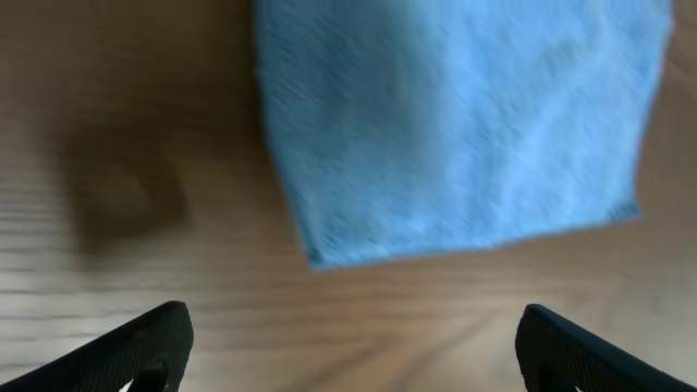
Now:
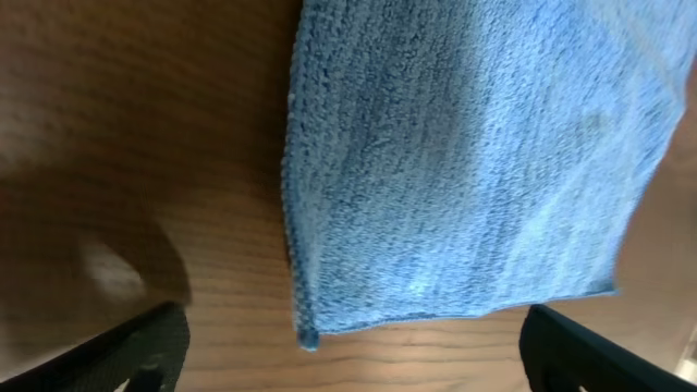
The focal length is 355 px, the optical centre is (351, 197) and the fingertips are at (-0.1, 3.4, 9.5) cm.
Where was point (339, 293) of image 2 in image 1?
[340, 229]
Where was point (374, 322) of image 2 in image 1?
[383, 257]
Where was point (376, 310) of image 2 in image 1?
[381, 246]
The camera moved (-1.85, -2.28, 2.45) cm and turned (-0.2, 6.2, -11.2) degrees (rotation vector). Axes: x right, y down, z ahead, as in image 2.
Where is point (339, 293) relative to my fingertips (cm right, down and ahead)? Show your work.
In image 1: (340, 229)
Lens distortion: small
Without the rotation = (340, 229) rotated by (0.2, -6.2, 11.2) degrees = (296, 222)
Disparity in y = 222 - 293 = -71 px
Pixels from centre = 222 - 197 = 25 px
Depth = (focal length * move down - pixels from centre * move ahead) / disparity = (355 * (-2.28) - 25 * 2.45) / (-71) = (-809.4 - 61.25) / (-71) = -870.65 / (-71) = 12.3 cm
Right of the camera = (x - centre x) * depth / focal length = (339 - 351) * 12.3 / 355 = -0.4 cm
Down from the camera = (y - centre y) * depth / focal length = (293 - 197) * 12.3 / 355 = 3.3 cm
Offset = (right, down, depth) - fingertips = (-0.4, 3.3, 12.3) - (-0.1, 3.4, 9.5) = (-0.3, -0.1, 2.8) cm
Between the fingers? no
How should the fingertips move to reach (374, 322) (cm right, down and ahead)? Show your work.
In image 1: (383, 257)
Lens distortion: small
Without the rotation = (383, 257) rotated by (0.2, -6.2, 11.2) degrees = (333, 257)
Disparity in y = 257 - 322 = -65 px
Pixels from centre = 257 - 197 = 60 px
Depth = (focal length * move down - pixels from centre * move ahead) / disparity = (355 * (-2.28) - 60 * 2.45) / (-65) = (-809.4 - 147) / (-65) = -956.4 / (-65) = 14.7 cm
Right of the camera = (x - centre x) * depth / focal length = (374 - 351) * 14.7 / 355 = 1.0 cm
Down from the camera = (y - centre y) * depth / focal length = (322 - 197) * 14.7 / 355 = 5.2 cm
Offset = (right, down, depth) - fingertips = (1.0, 5.2, 14.7) - (-0.1, 3.4, 9.5) = (1.1, 1.8, 5.2) cm
Between the fingers? no
